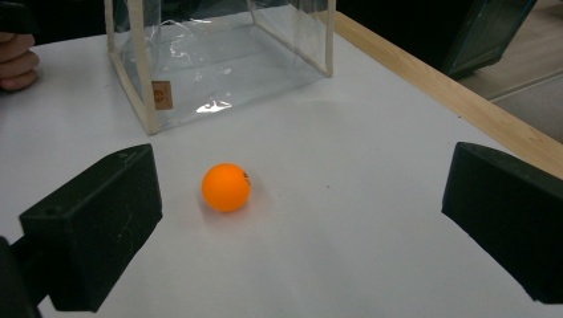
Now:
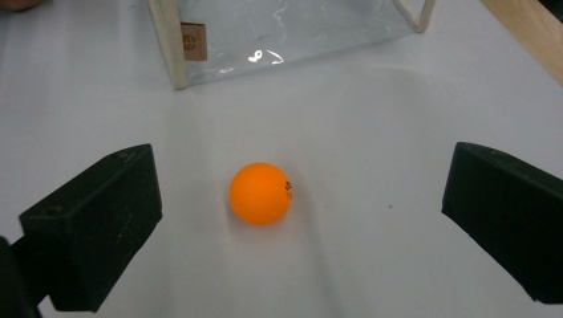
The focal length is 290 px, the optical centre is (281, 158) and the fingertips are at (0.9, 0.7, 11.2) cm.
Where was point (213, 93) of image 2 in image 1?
[179, 134]
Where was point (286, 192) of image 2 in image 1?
[244, 179]
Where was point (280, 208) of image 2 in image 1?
[242, 190]
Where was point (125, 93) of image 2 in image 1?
[107, 143]
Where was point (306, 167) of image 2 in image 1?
[259, 171]
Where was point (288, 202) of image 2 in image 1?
[248, 187]
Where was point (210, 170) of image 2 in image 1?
[184, 184]
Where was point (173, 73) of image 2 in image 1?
[146, 122]
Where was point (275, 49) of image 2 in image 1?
[224, 99]
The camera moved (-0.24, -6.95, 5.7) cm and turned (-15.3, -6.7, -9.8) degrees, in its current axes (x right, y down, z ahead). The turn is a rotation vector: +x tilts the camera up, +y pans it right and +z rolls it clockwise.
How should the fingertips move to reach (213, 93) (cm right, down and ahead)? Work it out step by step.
In image 1: (179, 134)
Lens distortion: small
With the camera's turn undone = (179, 134) rotated by (15.3, 6.7, 9.8) degrees = (223, 40)
Parallax in y = 40 - 93 = -53 px
Pixels from centre = 40 - 158 = -118 px
Depth = (focal length * move down - pixels from centre * move ahead) / parallax = (290 * (-6.95) - (-118) * 5.7) / (-53) = (-2015.5 - (-672.6)) / (-53) = -1342.9 / (-53) = 25.3 cm
Right of the camera = (x - centre x) * depth / focal length = (213 - 281) * 25.3 / 290 = -5.9 cm
Down from the camera = (y - centre y) * depth / focal length = (93 - 158) * 25.3 / 290 = -5.7 cm
From the fingertips = (right, down, depth) - fingertips = (-5.9, -5.7, 25.3) - (0.9, 0.7, 11.2) = (-6.8, -6.4, 14.1) cm
Between the fingers? no
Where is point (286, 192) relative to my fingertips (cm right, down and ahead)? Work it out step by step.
In image 1: (244, 179)
Lens distortion: small
With the camera's turn undone = (244, 179) rotated by (15.3, 6.7, 9.8) degrees = (281, 97)
Parallax in y = 97 - 192 = -95 px
Pixels from centre = 97 - 158 = -61 px
Depth = (focal length * move down - pixels from centre * move ahead) / parallax = (290 * (-6.95) - (-61) * 5.7) / (-95) = (-2015.5 - (-347.7)) / (-95) = -1667.8 / (-95) = 17.6 cm
Right of the camera = (x - centre x) * depth / focal length = (286 - 281) * 17.6 / 290 = 0.3 cm
Down from the camera = (y - centre y) * depth / focal length = (192 - 158) * 17.6 / 290 = 2.1 cm
From the fingertips = (right, down, depth) - fingertips = (0.3, 2.1, 17.6) - (0.9, 0.7, 11.2) = (-0.6, 1.4, 6.4) cm
Between the fingers? no
